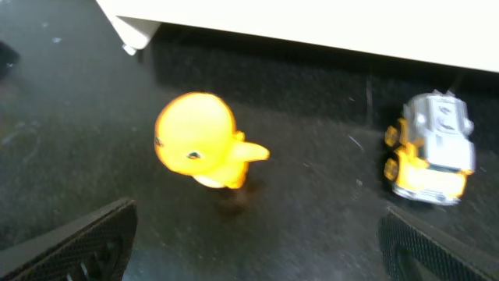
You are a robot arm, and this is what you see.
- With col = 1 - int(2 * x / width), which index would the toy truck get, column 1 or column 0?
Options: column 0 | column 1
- column 0
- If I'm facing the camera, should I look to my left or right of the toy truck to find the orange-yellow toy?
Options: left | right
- right
